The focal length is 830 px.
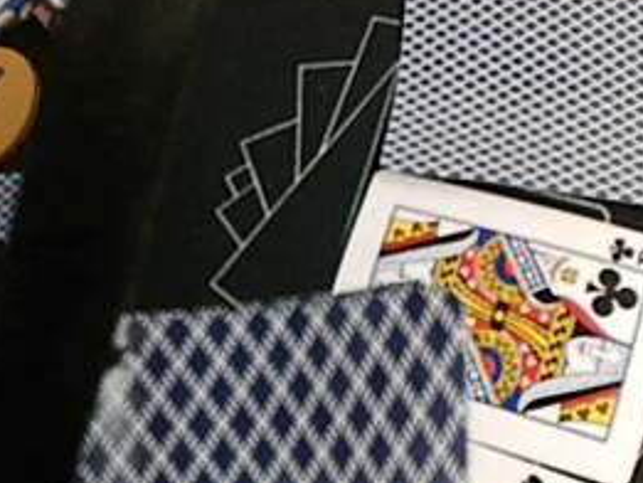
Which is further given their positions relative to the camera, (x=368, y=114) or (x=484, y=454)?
(x=368, y=114)

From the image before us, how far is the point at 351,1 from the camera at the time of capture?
0.801 feet

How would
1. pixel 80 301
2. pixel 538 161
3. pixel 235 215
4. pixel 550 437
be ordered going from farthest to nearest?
pixel 235 215 → pixel 538 161 → pixel 550 437 → pixel 80 301

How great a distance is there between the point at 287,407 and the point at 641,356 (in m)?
0.146

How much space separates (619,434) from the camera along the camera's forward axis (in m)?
0.187

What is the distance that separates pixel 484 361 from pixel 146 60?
0.160m

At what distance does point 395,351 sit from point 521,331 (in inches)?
5.31

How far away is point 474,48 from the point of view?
0.228m

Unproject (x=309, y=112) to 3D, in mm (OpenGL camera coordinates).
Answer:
(-3, 37, -236)

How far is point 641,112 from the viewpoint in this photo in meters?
0.211

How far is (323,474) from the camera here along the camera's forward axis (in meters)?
0.068

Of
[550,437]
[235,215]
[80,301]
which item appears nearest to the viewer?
[80,301]

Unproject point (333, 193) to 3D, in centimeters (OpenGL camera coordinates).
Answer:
(0.3, 1.3, -22.6)

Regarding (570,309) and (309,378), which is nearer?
(309,378)

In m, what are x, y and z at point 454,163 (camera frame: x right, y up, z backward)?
(0.035, 0.020, -0.216)

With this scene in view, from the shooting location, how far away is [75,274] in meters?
0.059

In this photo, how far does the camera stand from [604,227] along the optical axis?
20.4cm

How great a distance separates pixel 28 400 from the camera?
0.201ft

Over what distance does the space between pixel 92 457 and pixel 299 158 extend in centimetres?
17.2

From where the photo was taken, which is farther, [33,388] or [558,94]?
[558,94]

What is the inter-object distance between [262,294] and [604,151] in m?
0.098

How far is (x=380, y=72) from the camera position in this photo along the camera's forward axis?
0.234 metres

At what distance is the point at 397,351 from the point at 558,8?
0.179m
